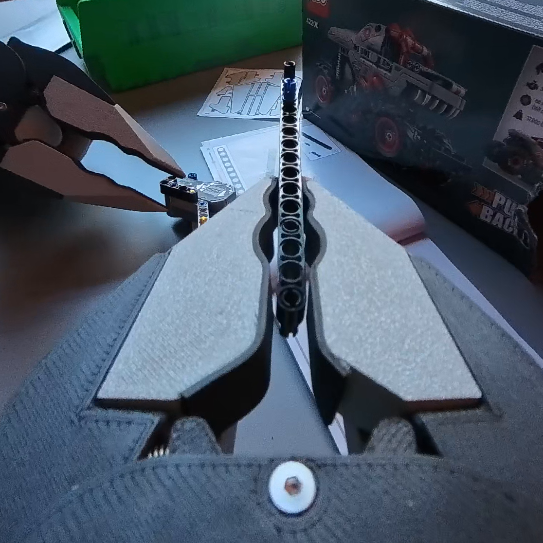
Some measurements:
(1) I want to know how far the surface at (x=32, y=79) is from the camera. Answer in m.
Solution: 0.244
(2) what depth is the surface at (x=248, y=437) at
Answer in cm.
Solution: 21.3
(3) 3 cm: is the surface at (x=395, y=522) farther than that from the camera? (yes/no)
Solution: yes
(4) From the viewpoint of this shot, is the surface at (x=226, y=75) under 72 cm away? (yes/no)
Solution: yes
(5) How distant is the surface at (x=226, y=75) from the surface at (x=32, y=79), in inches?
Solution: 10.5
